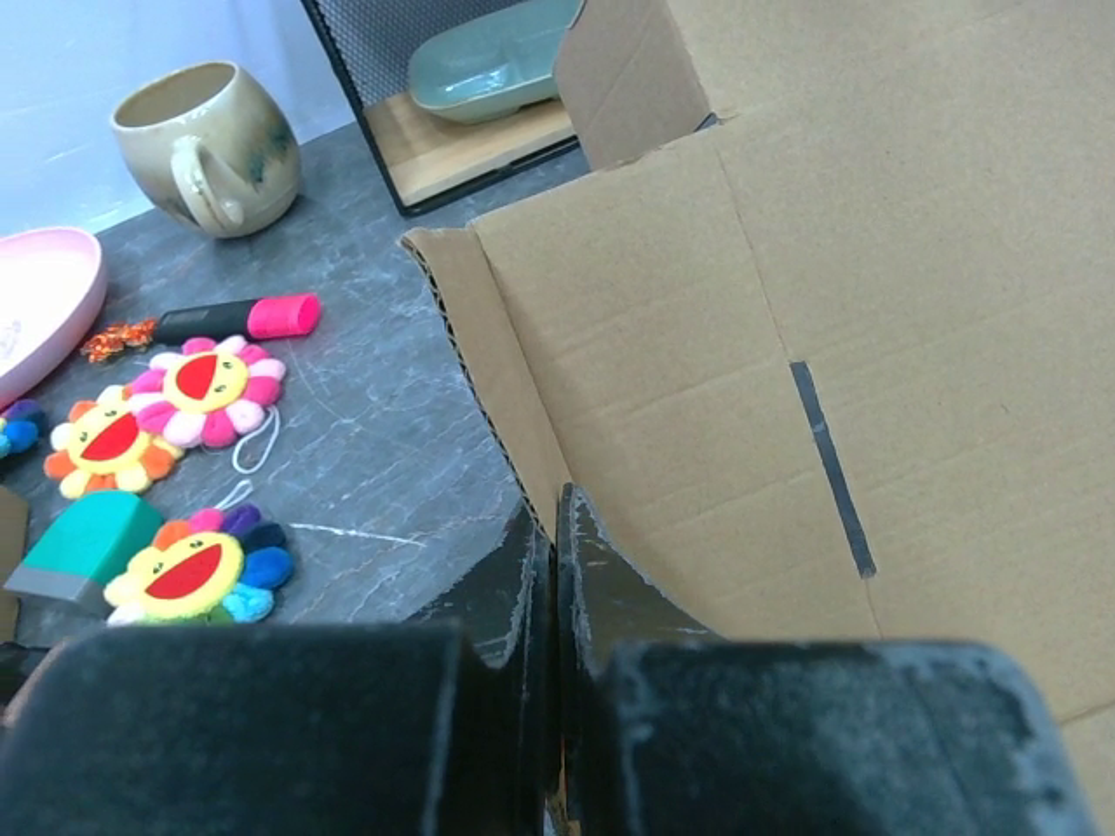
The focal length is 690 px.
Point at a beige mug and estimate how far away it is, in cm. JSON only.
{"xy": [206, 143], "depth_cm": 39.5}
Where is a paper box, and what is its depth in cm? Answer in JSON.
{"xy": [807, 338], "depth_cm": 16.5}
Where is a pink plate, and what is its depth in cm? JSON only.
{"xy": [53, 269], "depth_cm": 46.6}
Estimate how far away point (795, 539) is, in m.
0.171
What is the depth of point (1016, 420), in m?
0.169
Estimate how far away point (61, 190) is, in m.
0.515
